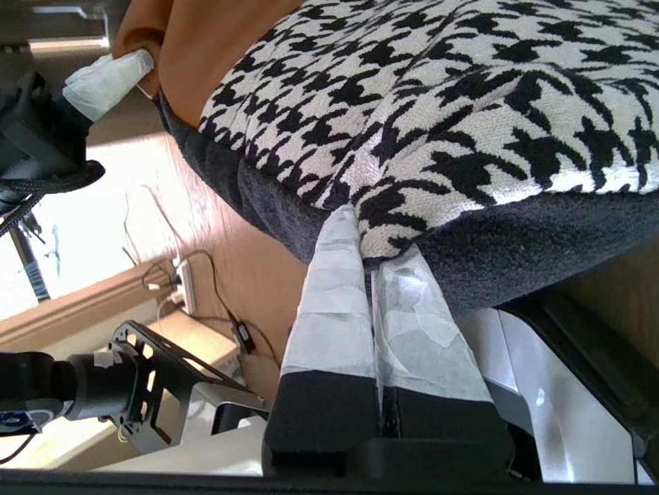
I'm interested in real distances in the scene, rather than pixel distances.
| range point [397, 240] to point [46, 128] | 10 inches |
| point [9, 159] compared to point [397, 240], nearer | Point [397, 240] |
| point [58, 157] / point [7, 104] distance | 2 inches |
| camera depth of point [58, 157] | 11 inches |
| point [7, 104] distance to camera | 11 inches |
